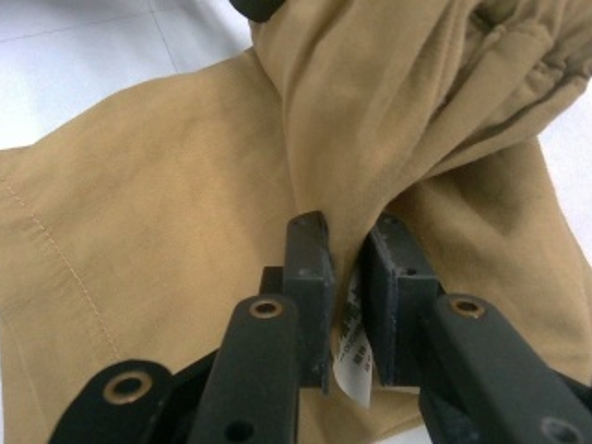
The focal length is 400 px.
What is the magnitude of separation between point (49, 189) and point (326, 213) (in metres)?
0.11

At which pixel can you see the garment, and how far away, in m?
(143,202), 0.149 m

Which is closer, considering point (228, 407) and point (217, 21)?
point (228, 407)

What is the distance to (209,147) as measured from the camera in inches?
6.35

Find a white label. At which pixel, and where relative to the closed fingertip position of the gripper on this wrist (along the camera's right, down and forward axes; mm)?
(356, 356), offset (2, 24, -21)

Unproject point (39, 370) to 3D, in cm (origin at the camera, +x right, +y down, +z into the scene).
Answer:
(-7.5, 4.3, 11.8)

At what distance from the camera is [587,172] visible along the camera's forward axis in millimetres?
161

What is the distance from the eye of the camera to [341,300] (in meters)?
0.09

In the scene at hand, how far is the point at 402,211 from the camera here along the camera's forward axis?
12.2 cm

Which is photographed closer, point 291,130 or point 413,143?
point 413,143

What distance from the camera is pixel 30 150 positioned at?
15.8cm

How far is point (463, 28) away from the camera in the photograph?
0.08 m

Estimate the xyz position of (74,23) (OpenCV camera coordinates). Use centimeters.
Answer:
(-11.5, -10.4, 21.1)

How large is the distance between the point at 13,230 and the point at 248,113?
3.80 inches

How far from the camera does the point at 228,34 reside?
20.8 cm

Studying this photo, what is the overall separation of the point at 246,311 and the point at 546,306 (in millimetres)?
78

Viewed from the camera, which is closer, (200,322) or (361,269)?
(361,269)

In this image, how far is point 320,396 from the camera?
0.09 m

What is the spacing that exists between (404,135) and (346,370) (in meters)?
0.05
